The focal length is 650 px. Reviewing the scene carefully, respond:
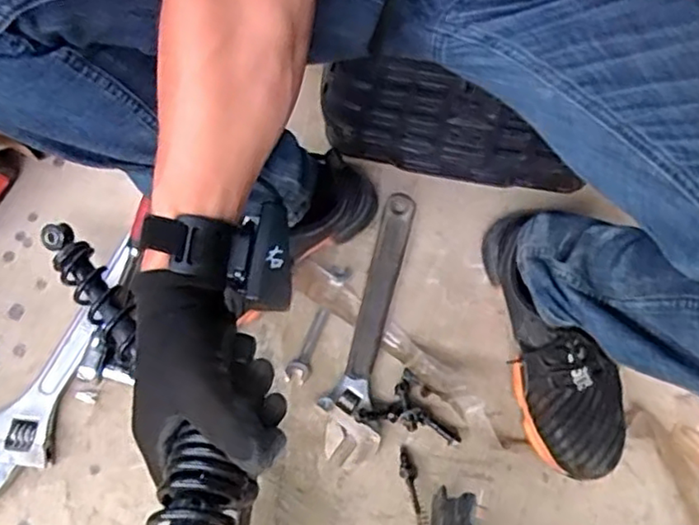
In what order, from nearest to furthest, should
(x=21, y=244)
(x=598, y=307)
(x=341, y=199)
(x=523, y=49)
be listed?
(x=523, y=49)
(x=598, y=307)
(x=341, y=199)
(x=21, y=244)

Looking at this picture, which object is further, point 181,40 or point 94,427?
point 94,427

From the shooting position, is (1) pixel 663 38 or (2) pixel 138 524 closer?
(1) pixel 663 38

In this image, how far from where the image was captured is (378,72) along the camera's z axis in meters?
0.611

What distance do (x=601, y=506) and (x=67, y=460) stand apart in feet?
1.806

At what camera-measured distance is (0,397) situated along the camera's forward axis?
0.679 m

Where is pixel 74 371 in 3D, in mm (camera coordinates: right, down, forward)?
(-290, 114, 681)

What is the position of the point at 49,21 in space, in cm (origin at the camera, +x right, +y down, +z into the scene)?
(-17.5, -14.0, 37.5)

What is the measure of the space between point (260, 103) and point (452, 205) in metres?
0.385

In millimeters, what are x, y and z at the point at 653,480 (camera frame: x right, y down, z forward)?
(311, 222, 660)

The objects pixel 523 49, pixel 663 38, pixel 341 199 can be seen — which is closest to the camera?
pixel 663 38

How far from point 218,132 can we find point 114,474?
0.430 m

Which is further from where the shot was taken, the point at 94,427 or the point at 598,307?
the point at 94,427

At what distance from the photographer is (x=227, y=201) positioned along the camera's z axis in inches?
16.04

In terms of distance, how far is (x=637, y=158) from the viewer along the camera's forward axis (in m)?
0.382

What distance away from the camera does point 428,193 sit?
74.1cm

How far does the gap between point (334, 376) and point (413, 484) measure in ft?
0.445

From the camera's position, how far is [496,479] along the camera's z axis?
0.665 metres

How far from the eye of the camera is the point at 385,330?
0.698 meters

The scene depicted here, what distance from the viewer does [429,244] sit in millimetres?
728

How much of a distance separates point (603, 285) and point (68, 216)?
1.866 ft

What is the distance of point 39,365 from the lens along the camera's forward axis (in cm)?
68.6

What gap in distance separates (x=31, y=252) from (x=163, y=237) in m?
0.413
